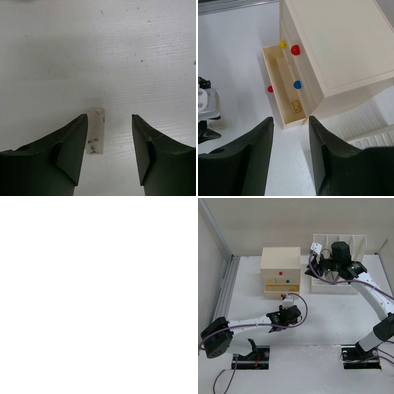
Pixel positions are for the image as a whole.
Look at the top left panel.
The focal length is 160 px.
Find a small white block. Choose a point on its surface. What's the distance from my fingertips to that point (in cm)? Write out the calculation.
Where the fingertips would meet: at (108, 117), depth ≈ 14.9 cm
Small white block: at (96, 130), depth ≈ 18.3 cm
Forward = object depth - fingertip depth = 18.3 - 14.9 = 3.4 cm
Right of the fingertips ≈ -1.5 cm
Down from the fingertips ≈ 1.9 cm
Straight-line distance = sqrt(forward^2 + right^2 + down^2) = sqrt(3.4^2 + (-1.5)^2 + 1.9^2) = 4.2 cm
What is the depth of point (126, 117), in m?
0.20
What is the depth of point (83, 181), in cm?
19.7
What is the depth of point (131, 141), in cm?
20.1
